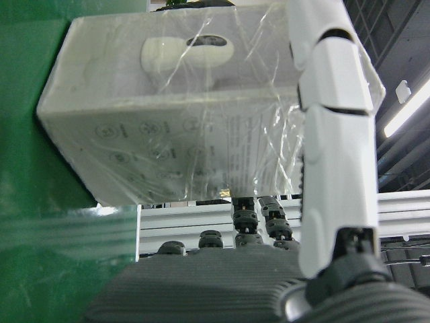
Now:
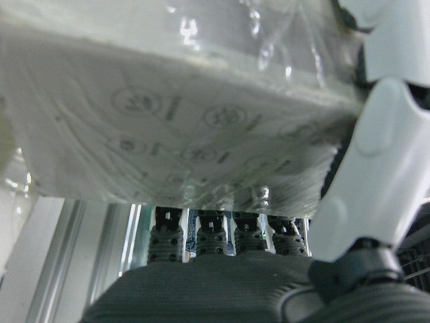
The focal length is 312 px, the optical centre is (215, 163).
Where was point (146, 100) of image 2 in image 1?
moved
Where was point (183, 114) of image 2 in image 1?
moved
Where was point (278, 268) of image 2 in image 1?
on the gripper
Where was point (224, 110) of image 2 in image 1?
moved
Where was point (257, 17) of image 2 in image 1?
out of view
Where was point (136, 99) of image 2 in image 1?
moved
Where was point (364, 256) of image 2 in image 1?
on the gripper
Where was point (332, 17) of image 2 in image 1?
out of view
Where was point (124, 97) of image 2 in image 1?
moved
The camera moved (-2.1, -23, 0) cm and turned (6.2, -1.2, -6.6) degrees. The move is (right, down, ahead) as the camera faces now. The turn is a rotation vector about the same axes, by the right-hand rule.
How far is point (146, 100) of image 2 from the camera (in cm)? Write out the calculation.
In image 1: it moved, so can't triangulate
Estimated depth ≈ 8.0 cm
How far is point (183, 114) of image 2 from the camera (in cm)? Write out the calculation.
In image 1: it moved, so can't triangulate
Estimated depth ≈ 8.5 cm
